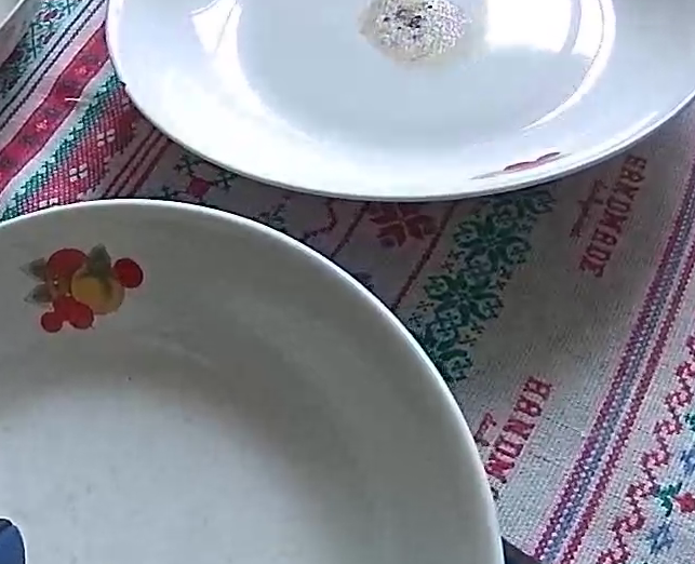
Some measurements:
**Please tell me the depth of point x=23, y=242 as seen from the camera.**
168 mm

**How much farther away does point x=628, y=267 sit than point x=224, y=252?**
31 mm

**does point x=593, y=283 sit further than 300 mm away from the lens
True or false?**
False

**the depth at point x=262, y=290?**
159 mm

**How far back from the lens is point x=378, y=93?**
227 mm

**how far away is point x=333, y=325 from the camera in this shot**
152 mm

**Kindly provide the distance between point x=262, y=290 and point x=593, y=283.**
83 mm

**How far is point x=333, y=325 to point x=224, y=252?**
27 mm

